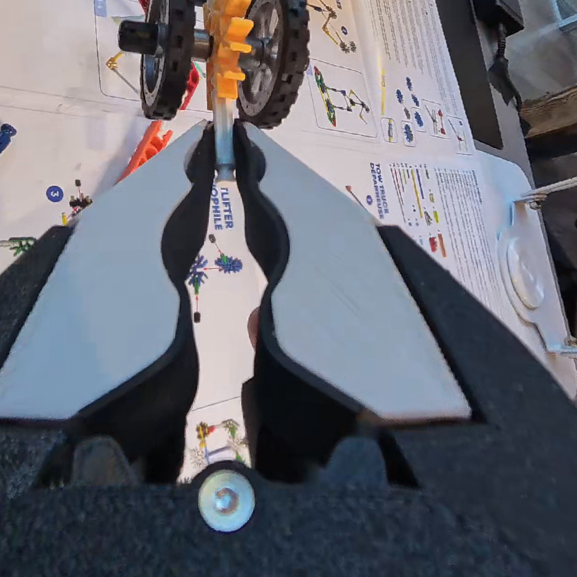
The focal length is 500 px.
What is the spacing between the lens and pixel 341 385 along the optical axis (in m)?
0.073

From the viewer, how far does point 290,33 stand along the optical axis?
0.124 meters

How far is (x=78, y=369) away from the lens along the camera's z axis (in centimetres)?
7.0

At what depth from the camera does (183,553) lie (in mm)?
54

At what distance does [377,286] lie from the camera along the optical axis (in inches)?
3.40

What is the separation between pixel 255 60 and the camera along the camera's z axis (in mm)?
135

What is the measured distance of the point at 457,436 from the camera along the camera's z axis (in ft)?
0.229

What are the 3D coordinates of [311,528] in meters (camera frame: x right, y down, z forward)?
(0.002, 0.022, 0.057)

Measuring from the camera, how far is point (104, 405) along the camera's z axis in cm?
6.7

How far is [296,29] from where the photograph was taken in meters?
0.124
